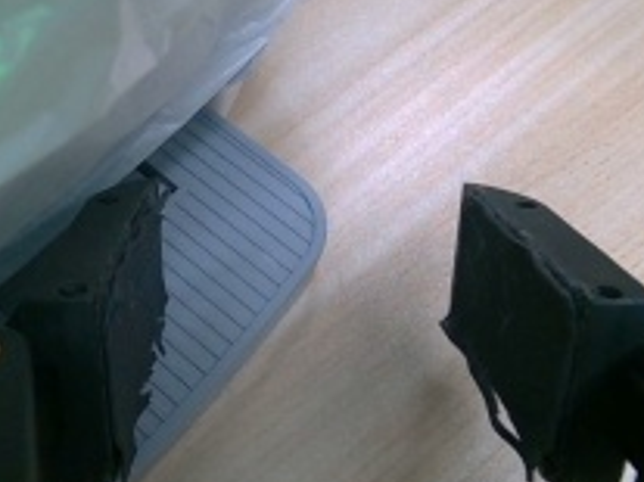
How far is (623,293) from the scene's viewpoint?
0.07m

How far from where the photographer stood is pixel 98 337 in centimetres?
6.8

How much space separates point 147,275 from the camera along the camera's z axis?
8.7 cm

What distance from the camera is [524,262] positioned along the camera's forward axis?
0.271ft

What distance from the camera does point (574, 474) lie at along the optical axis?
0.260ft

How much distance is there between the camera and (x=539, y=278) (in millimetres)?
79

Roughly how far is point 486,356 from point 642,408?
0.077ft

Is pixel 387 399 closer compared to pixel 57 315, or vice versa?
pixel 57 315

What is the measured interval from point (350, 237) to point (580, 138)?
56 mm

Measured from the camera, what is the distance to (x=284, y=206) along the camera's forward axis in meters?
0.13

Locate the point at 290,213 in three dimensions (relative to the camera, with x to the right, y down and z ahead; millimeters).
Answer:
(-6, -5, 128)

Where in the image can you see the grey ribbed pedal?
(234, 244)

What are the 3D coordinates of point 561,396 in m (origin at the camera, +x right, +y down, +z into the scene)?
(0.025, 0.017, 0.076)

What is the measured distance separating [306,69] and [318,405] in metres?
0.07

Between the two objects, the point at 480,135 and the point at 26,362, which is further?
the point at 480,135

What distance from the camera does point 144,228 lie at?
0.286 ft

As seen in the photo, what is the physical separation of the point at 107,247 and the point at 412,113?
0.291 ft
